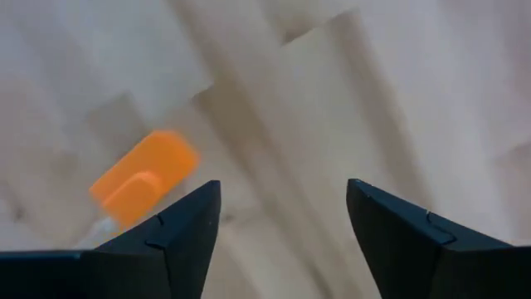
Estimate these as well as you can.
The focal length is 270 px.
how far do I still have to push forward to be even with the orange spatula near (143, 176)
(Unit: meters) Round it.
about 0.04 meters
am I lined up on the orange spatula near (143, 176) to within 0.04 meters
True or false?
false
